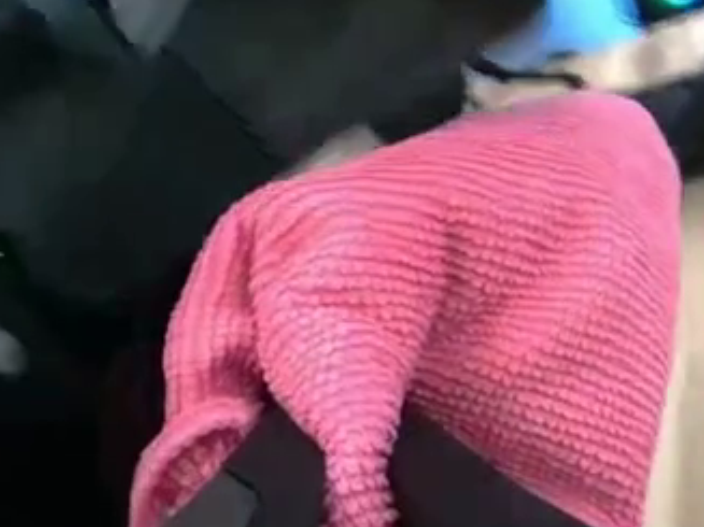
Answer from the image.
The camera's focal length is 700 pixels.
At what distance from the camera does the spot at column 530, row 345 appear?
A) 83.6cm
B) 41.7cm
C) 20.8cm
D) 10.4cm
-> D
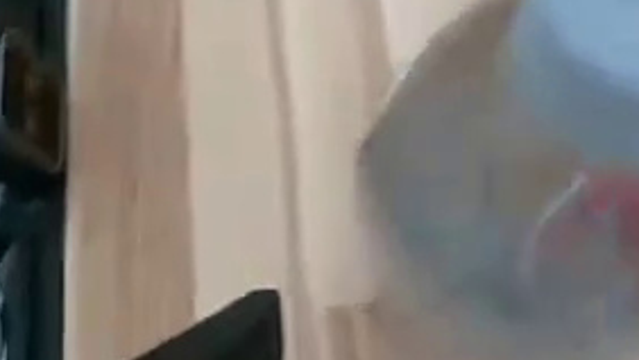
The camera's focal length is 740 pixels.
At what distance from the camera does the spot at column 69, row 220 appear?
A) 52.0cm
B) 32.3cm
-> B
